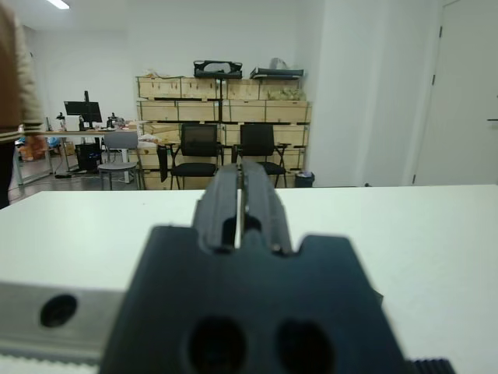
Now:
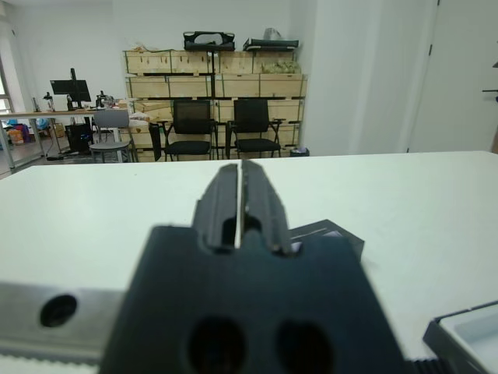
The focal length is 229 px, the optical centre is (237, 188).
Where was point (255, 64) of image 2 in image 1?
[261, 91]
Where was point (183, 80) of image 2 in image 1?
[191, 105]
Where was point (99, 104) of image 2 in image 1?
[110, 125]
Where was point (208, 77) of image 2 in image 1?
[216, 102]
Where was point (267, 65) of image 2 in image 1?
[273, 92]
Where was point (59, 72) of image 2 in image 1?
[73, 94]
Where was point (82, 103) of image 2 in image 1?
[94, 123]
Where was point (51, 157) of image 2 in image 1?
[59, 175]
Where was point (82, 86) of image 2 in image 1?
[95, 107]
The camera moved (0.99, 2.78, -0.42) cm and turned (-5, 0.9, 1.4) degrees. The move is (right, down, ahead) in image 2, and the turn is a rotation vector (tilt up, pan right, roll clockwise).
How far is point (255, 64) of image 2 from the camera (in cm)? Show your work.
Match in image 1: (261, 91)
Lens distortion: small
With the camera's turn undone = (261, 91) rotated by (5, -0.9, -1.4) degrees = (256, 66)
Disparity in y = 66 - 64 = 2 px, too small to triangulate
Depth by eye ≈ 271.4 cm
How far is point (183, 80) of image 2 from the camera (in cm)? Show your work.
Match in image 1: (191, 105)
Lens distortion: small
With the camera's turn undone = (191, 105) rotated by (5, -0.9, -1.4) degrees = (183, 83)
Disparity in y = 83 - 80 = 3 px, too small to triangulate
Depth by eye ≈ 276.3 cm
